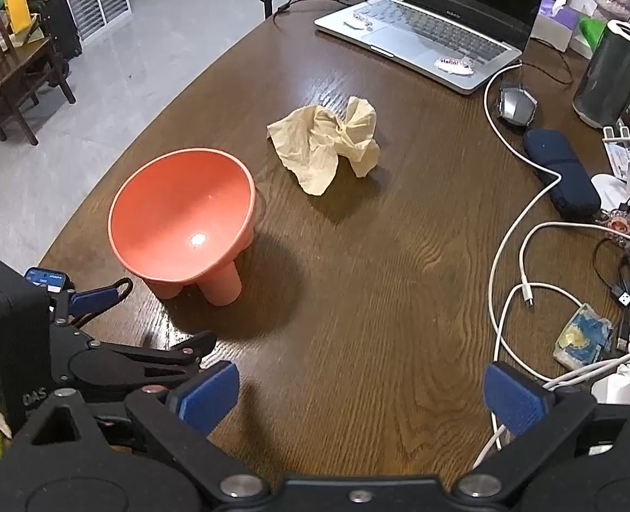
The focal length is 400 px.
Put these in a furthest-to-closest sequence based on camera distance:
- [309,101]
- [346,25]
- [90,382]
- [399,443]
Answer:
[346,25], [309,101], [399,443], [90,382]

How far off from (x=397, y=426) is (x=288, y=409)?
89 mm

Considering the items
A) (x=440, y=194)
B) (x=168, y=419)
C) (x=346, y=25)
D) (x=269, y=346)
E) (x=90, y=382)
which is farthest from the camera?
(x=346, y=25)

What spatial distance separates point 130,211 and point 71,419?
0.31m

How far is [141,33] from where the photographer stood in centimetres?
226.3

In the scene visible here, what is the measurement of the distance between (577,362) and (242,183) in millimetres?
340

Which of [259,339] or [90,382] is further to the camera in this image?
[259,339]

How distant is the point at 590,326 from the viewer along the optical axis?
1.019 ft

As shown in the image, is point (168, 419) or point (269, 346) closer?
point (168, 419)

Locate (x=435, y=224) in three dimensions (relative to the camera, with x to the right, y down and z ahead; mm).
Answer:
(123, -33, 401)

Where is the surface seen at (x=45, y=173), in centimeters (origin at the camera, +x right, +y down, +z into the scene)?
(-129.5, -41.0, 158.3)

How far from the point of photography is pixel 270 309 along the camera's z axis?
359 millimetres

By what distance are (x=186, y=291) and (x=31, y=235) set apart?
149.6cm

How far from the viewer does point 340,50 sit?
60.5 cm

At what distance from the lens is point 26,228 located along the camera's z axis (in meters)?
1.42

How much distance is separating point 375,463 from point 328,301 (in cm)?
14.7

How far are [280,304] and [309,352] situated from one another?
0.171 ft

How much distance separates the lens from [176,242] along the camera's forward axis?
36.1cm

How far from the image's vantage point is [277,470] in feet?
0.93

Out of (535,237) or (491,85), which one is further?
(491,85)

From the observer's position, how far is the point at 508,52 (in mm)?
580

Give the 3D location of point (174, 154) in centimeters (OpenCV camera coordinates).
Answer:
(-13.2, -9.5, 35.2)

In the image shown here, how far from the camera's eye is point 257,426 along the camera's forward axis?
0.30 m
